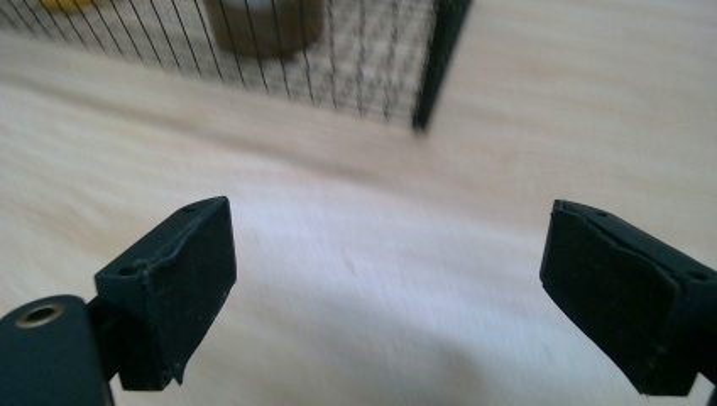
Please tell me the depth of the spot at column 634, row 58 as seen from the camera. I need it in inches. 8.6 in
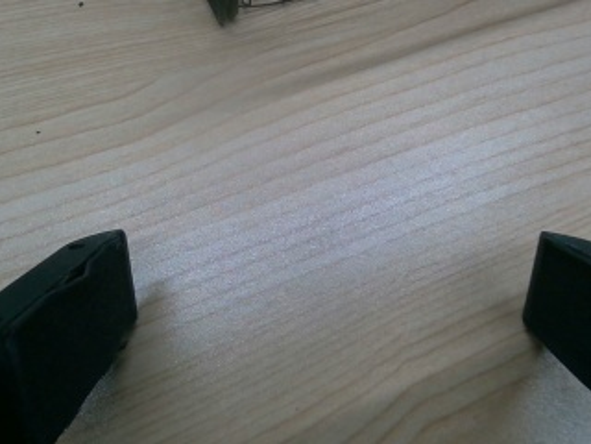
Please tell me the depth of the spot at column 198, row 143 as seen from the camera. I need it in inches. 4.7 in
